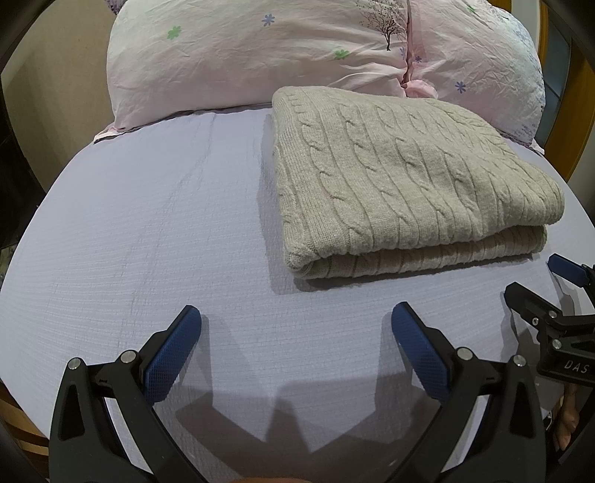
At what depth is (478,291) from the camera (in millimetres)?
109

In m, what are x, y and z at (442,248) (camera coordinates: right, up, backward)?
(0.082, -0.002, -0.110)

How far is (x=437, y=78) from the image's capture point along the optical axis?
0.895 feet

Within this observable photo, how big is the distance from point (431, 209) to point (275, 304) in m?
0.089

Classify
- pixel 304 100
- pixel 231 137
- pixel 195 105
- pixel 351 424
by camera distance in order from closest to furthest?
pixel 351 424
pixel 304 100
pixel 231 137
pixel 195 105

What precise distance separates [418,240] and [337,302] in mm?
50

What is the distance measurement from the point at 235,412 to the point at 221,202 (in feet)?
0.438

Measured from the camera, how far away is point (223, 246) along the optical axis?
134 millimetres

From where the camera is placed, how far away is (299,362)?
0.311 ft

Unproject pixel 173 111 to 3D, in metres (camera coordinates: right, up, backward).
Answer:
(-0.194, 0.210, -0.282)

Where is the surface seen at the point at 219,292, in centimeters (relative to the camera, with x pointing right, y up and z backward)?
(-4.1, -2.5, -11.6)

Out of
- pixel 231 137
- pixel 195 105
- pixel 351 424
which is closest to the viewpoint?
pixel 351 424

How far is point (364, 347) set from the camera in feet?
0.320

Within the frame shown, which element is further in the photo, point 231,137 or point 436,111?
point 231,137

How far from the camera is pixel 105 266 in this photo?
12.3 cm

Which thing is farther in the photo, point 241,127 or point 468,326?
point 241,127

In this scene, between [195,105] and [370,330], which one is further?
[195,105]

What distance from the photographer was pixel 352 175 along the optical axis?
10.3cm

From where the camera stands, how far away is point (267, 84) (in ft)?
0.890

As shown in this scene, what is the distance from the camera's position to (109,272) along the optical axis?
12.0 cm

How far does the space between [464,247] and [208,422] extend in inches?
6.42

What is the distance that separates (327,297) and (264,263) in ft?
0.128

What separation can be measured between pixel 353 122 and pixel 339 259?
0.077 m
